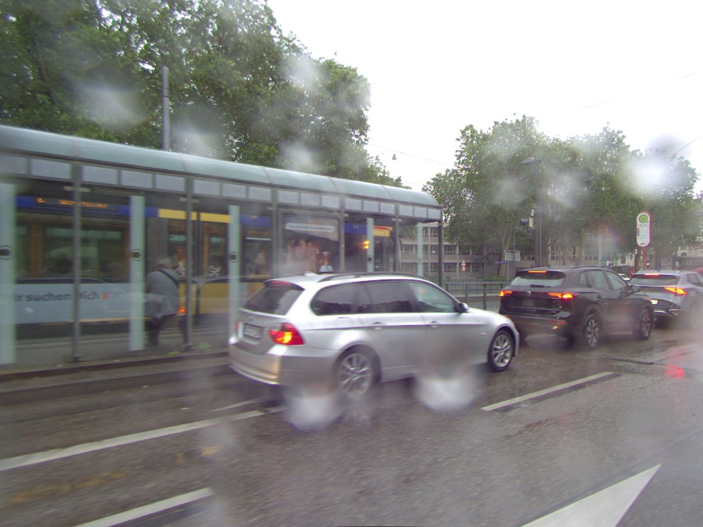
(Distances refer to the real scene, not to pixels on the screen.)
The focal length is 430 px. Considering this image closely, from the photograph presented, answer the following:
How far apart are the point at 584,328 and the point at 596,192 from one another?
46.3 m

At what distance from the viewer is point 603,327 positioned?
8.46 meters

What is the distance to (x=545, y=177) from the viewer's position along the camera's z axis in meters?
52.0

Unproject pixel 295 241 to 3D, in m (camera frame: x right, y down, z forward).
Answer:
(-0.98, -0.37, 7.70)

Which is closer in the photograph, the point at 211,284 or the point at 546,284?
the point at 546,284

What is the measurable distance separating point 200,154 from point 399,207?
402cm

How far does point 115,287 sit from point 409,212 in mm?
5986

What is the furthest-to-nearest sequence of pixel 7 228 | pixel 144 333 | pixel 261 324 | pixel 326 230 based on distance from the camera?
pixel 326 230
pixel 144 333
pixel 7 228
pixel 261 324

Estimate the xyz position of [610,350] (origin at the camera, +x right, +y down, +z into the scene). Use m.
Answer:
(4.88, 1.58, 7.86)

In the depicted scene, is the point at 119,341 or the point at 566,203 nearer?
the point at 119,341

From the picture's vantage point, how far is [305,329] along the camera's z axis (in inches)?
182

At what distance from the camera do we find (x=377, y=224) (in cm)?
1250

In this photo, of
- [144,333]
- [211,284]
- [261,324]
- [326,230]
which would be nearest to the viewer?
[261,324]

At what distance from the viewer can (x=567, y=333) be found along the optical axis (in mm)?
8194

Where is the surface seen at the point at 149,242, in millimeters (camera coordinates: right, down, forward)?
(-4044, -406, 8971)

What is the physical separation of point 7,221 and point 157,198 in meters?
2.62

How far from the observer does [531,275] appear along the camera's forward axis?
28.1 feet

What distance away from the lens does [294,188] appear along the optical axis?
7637mm

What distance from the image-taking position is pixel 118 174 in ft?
20.1

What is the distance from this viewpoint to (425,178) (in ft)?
177

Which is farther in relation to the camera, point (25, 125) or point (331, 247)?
point (331, 247)

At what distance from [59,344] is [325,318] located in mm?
4526

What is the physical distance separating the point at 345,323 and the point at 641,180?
5485cm
